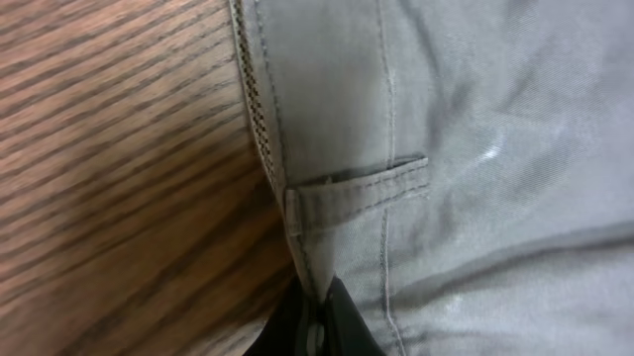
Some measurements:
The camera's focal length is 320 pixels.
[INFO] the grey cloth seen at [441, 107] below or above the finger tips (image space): above
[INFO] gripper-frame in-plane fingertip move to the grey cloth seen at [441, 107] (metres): right 0.040 and up 0.048
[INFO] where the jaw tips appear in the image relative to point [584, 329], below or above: above
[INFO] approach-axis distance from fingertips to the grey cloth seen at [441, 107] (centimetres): 3.0
